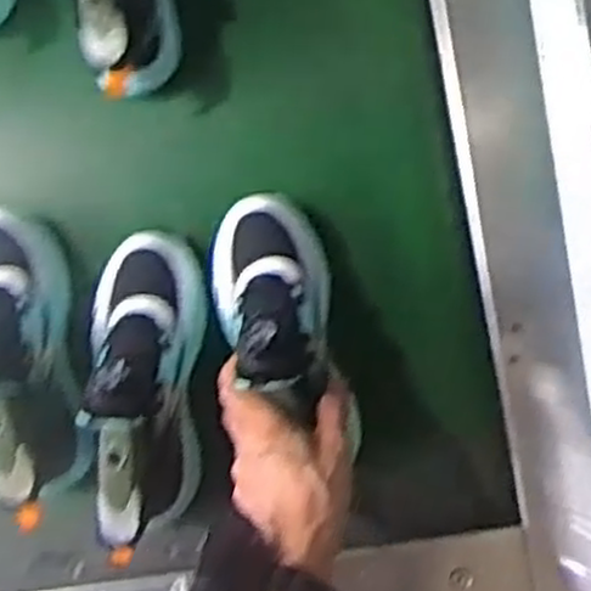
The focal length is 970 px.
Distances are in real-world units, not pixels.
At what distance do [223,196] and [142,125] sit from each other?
91mm

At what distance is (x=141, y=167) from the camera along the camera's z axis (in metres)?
0.844

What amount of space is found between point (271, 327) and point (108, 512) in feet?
0.587

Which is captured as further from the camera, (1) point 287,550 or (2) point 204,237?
(2) point 204,237

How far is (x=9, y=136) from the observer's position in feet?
2.823

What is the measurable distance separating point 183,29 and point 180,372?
0.285 metres

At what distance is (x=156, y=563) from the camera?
80.5cm

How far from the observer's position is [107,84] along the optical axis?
0.758 metres

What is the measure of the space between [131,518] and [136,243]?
215 millimetres

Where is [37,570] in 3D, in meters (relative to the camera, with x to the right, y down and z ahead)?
(-0.210, 0.224, 0.829)

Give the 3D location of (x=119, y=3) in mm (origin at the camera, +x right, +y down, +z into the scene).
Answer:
(-134, -223, 741)

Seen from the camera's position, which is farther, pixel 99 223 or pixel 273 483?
pixel 99 223

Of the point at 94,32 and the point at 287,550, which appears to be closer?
the point at 287,550

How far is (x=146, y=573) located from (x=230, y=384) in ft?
0.641

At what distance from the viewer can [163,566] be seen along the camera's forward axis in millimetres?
811

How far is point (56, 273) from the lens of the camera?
0.805 m

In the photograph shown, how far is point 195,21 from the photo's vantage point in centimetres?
81.6

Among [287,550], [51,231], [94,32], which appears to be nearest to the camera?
[287,550]

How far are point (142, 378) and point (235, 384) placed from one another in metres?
0.075

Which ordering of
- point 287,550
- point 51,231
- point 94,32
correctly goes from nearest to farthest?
point 287,550 < point 94,32 < point 51,231

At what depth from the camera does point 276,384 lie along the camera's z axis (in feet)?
2.246

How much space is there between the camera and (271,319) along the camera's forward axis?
28.05 inches

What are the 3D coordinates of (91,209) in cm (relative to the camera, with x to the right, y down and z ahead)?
(-17.7, -7.5, 86.2)
